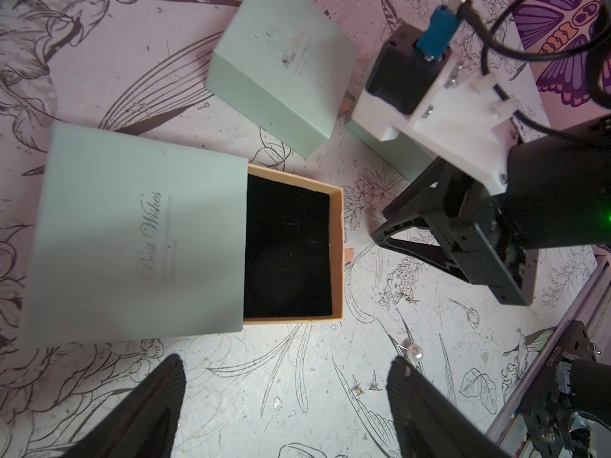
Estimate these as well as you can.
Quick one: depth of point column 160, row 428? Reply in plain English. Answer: Estimated at 78 millimetres.
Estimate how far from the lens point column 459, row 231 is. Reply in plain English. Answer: The camera is 147 millimetres from point column 459, row 231.
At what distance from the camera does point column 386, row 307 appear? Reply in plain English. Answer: Looks like 238 millimetres.
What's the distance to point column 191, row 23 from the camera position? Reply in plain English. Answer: I'd say 181 millimetres.
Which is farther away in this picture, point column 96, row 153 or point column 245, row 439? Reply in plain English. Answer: That would be point column 245, row 439.
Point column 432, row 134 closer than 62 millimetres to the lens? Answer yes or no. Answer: No.
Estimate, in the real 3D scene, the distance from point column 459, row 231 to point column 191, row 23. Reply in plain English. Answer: Close to 223 millimetres.
